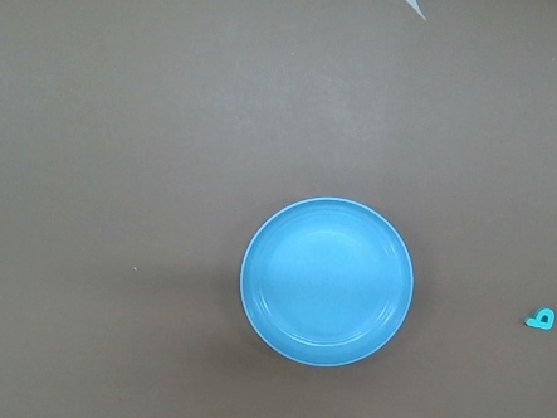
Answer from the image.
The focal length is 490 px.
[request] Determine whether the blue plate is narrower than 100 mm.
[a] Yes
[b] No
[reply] b
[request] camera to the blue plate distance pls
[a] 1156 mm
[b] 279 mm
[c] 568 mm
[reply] c
